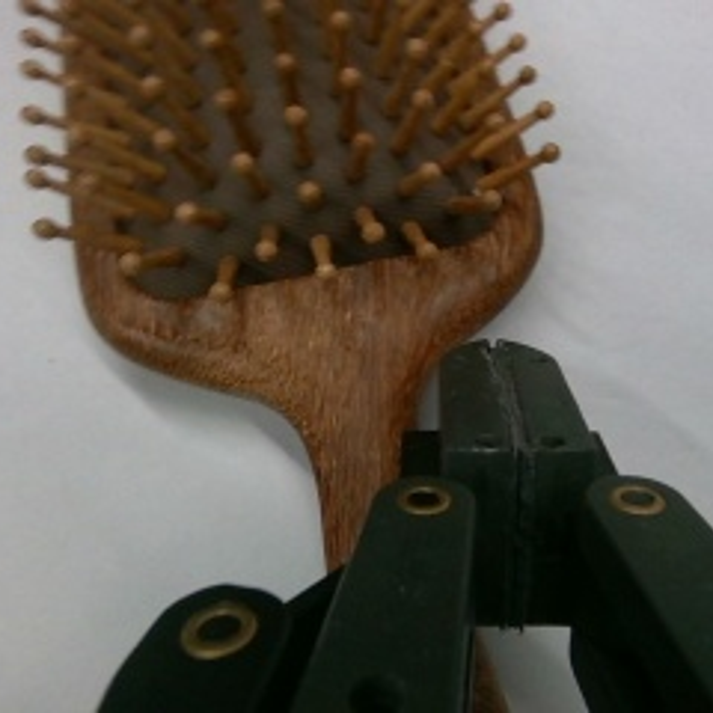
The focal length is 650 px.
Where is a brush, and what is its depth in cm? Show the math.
Location: (289, 170)
Opposite edges: (81, 283), (521, 283)
Size in the image = 521 - 81 = 440 px
Real size ≈ 6.9 cm
Depth = focal length × real size / size in the image = 650 × 6.9 / 440 = 10.2 cm
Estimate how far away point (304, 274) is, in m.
0.099
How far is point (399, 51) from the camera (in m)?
0.107
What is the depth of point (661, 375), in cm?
12.5
